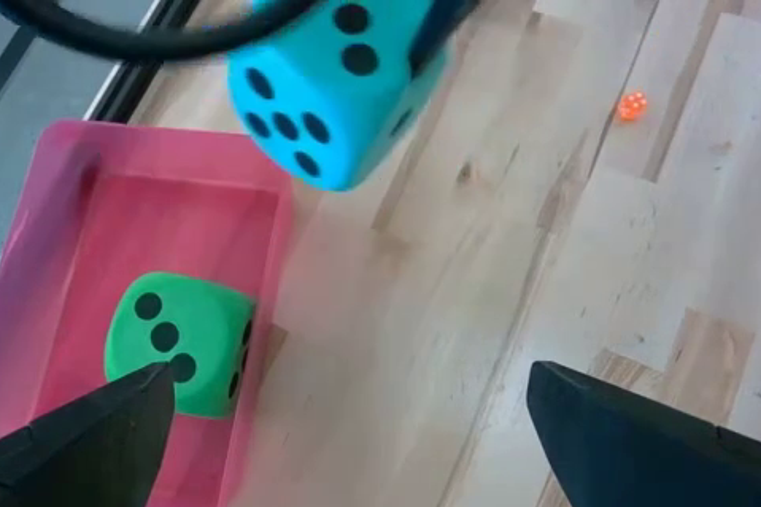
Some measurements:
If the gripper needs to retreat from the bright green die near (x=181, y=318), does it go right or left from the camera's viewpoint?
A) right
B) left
A
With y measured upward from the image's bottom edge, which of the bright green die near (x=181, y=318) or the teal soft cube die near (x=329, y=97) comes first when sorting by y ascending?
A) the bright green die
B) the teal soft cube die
A
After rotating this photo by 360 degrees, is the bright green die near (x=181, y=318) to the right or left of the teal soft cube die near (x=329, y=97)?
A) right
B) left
B
